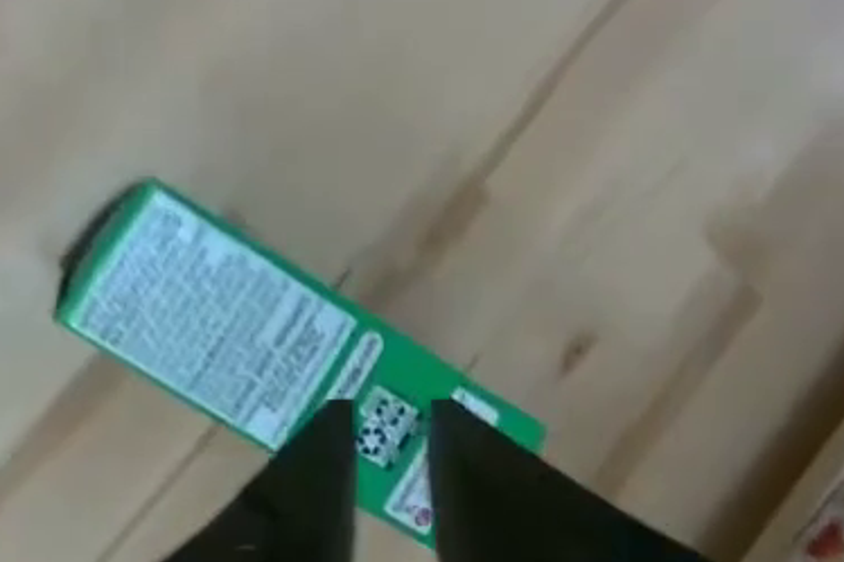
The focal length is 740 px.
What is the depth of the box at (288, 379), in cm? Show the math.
Actual span: about 4.0 cm
Endpoints: (251, 439), (340, 295)
Apparent span = sqrt((340 - 251)^2 + (439 - 295)^2) = 169 px
Distance from the camera = focal length * actual span / apparent span = 740 * 4.0 / 169 = 17.5 cm
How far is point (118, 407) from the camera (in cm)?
23.7
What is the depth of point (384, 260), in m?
0.25
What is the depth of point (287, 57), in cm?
24.6
